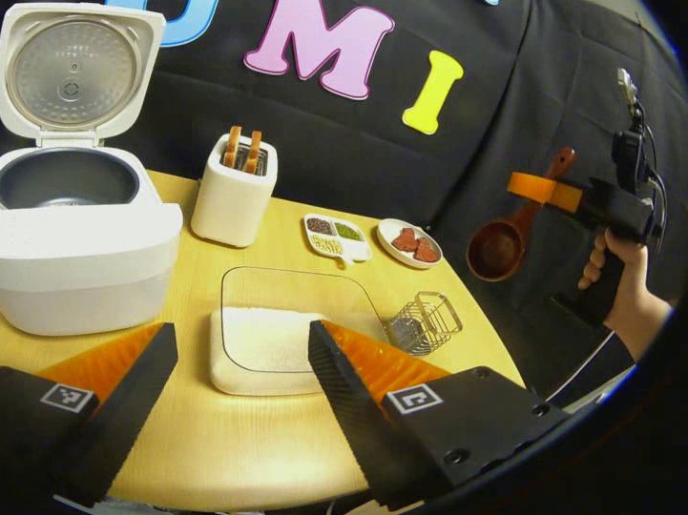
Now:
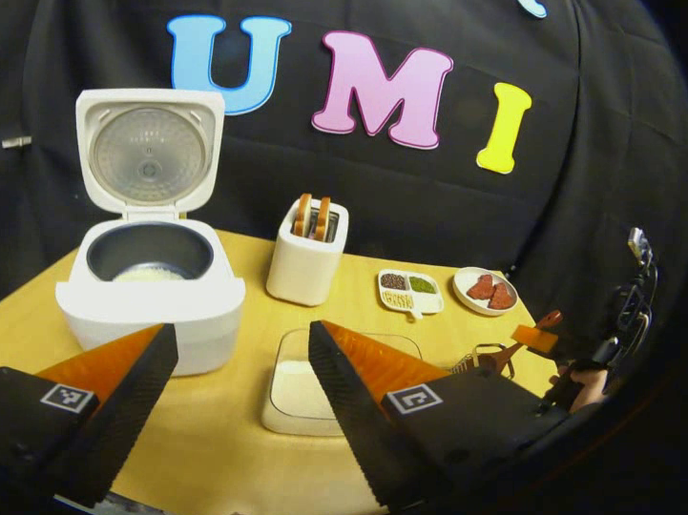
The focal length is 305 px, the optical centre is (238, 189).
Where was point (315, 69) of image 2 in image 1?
[256, 11]
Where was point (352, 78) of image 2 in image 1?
[292, 23]
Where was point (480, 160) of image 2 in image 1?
[406, 118]
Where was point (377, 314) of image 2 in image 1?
[307, 258]
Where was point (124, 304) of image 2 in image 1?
[38, 239]
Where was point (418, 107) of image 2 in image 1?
[353, 59]
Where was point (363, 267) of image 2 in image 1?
[287, 210]
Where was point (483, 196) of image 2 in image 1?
[404, 153]
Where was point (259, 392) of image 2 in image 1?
[200, 345]
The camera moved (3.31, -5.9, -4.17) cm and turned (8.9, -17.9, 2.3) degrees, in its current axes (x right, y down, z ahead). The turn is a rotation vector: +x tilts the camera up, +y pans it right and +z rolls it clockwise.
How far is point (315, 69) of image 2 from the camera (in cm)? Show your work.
Match in image 1: (256, 11)
Lens distortion: too large to triangulate
Estimated depth: about 70.1 cm
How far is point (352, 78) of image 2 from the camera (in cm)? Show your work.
Match in image 1: (292, 23)
Lens distortion: too large to triangulate
Estimated depth: about 68.8 cm
